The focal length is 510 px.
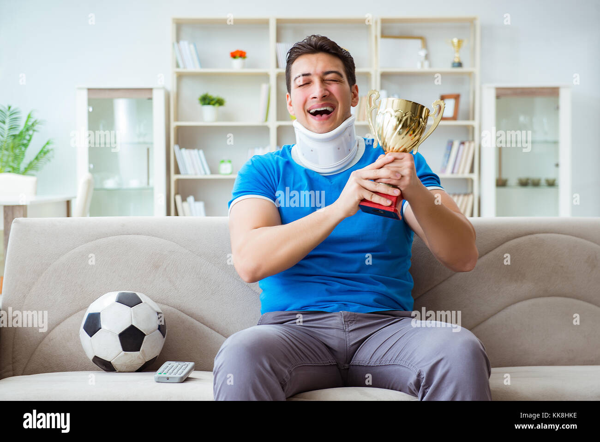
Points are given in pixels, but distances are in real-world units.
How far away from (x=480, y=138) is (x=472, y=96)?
388 mm

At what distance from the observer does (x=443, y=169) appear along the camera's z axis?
4309 millimetres

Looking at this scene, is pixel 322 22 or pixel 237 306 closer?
pixel 237 306

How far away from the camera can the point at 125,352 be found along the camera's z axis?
4.43 ft

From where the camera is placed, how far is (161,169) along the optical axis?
418 centimetres

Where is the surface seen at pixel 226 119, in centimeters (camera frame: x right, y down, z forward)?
(-65, -90, 449)

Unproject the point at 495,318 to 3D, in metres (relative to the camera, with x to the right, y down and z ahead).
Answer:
(0.60, 0.30, 1.56)

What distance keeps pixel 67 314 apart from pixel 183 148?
3140mm

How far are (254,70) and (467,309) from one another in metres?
3.15

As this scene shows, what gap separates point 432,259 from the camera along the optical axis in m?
1.58

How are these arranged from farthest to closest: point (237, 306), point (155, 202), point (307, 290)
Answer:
point (155, 202)
point (237, 306)
point (307, 290)

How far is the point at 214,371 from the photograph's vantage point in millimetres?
1061

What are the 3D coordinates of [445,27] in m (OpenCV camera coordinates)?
(1.25, -1.67, 4.38)

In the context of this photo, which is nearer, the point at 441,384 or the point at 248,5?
the point at 441,384

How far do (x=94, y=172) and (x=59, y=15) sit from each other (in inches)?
56.5

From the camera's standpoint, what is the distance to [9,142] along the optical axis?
419 cm

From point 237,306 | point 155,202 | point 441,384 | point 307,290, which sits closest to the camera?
point 441,384

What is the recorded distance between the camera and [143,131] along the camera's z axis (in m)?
4.21

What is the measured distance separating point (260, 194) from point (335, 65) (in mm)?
424

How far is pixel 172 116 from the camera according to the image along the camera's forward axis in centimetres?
430

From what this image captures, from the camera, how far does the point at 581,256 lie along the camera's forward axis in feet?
5.24
